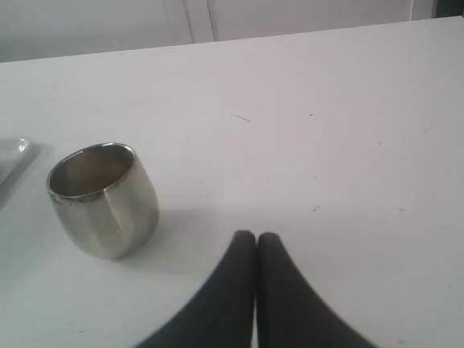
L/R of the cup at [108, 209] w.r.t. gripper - Left.
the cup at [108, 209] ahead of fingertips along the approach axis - 16 centimeters.
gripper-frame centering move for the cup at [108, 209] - Left by 11 centimeters; down by 7 centimeters.
